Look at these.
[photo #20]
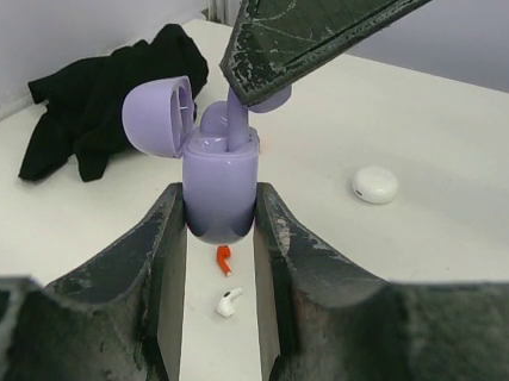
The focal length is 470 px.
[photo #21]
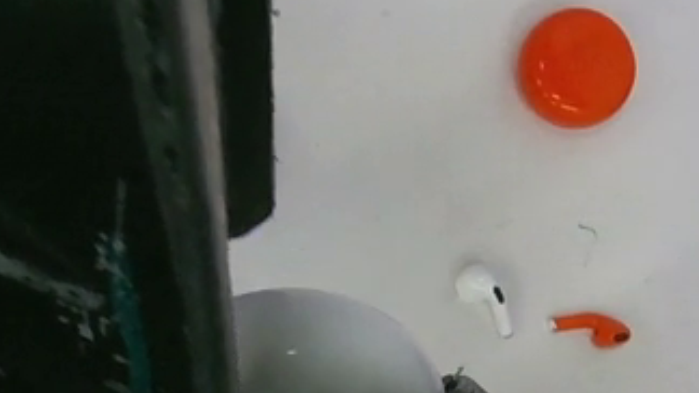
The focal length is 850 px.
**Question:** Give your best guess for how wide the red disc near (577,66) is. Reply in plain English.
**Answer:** roughly 49 mm

